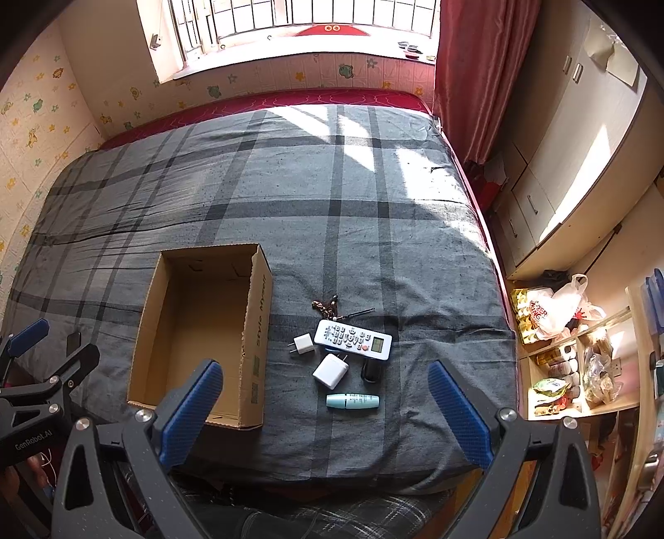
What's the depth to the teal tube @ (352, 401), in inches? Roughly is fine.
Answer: 15 inches
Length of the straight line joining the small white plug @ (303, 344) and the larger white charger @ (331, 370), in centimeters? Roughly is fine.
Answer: 7 centimeters
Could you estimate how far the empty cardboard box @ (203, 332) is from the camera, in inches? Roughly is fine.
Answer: 18 inches
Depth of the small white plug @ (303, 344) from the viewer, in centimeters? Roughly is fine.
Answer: 43 centimeters
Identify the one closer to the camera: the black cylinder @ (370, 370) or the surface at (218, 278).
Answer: the black cylinder @ (370, 370)
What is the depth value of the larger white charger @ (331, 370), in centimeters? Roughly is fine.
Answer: 41 centimeters
